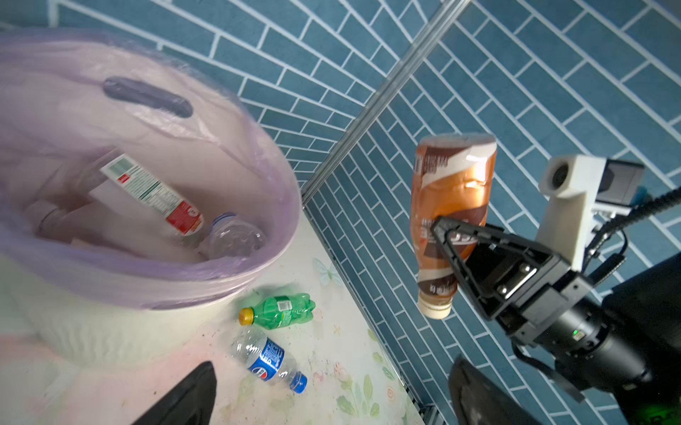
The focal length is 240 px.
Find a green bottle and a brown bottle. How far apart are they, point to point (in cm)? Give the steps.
Green bottle: pixel (280, 312), depth ≈ 47.6 cm
Brown bottle: pixel (455, 158), depth ≈ 17.3 cm
Gap across the image ≈ 27.6 cm
Depth gap = 47.6 - 17.3 = 30.3 cm
Straight-line distance = √(gap across the image² + depth gap²) = √(27.6² + 30.3²) = 41.0 cm
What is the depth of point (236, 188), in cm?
36.4
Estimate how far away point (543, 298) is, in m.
0.151
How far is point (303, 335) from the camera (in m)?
0.553
